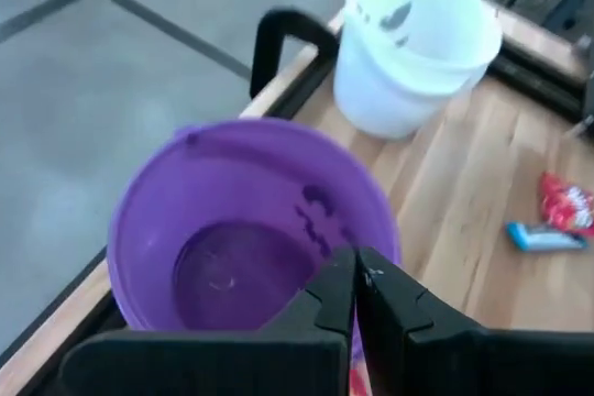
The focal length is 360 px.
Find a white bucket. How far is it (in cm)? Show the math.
Location: (396, 84)
Endpoints: (337, 70), (485, 70)
Apparent size = 485 - 337 = 148 px
Physical size ≈ 13.6 cm
Distance = focal length · physical size / apparent size = 360 · 13.6 / 148 = 33.1 cm
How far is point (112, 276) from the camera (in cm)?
15.4
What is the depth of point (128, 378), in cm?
3.5
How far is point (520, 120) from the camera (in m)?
0.458
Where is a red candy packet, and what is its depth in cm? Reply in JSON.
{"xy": [570, 202], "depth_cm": 38.4}
